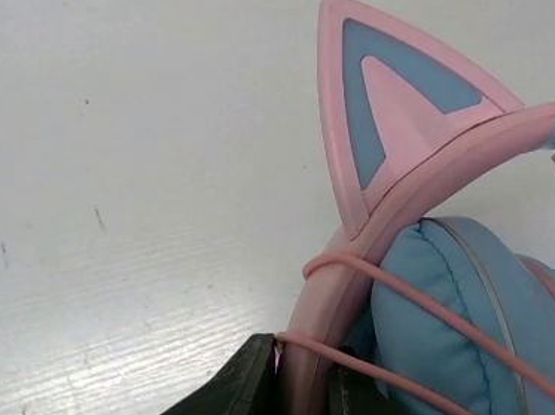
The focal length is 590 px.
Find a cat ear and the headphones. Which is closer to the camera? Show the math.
Cat ear: pixel (399, 95), depth ≈ 13.1 cm
Headphones: pixel (505, 348), depth ≈ 10.9 cm
Depths: 10.9 < 13.1
Closer to the camera: headphones
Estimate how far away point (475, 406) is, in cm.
10.8
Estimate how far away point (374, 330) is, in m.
0.128
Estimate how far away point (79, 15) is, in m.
0.387
